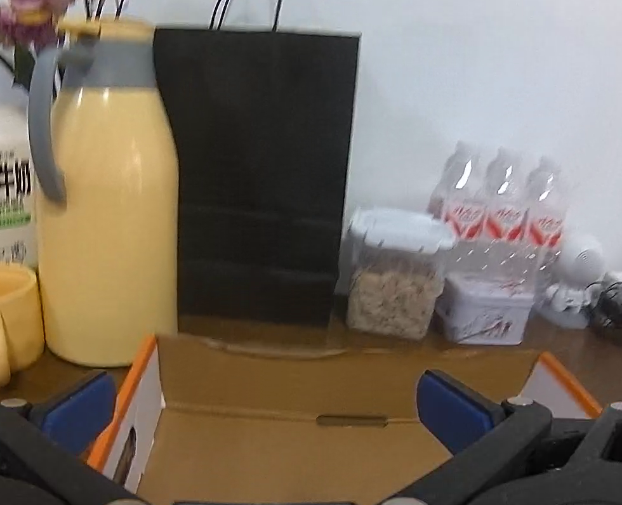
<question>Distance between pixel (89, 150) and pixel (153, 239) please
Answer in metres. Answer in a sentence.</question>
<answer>The 3D distance between pixel (89, 150) and pixel (153, 239) comes to 0.099 m.</answer>
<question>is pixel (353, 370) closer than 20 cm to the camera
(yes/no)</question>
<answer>no</answer>
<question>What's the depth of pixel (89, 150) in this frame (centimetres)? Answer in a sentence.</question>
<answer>Along the camera's viewing axis, pixel (89, 150) is 34.8 cm out.</answer>
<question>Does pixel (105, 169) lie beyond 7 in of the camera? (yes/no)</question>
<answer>yes</answer>
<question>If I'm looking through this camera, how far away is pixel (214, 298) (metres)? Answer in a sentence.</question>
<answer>Looking through the camera, pixel (214, 298) is about 0.535 m away.</answer>
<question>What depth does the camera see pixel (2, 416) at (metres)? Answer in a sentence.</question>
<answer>Pixel (2, 416) appears at a camera distance of 0.078 m.</answer>
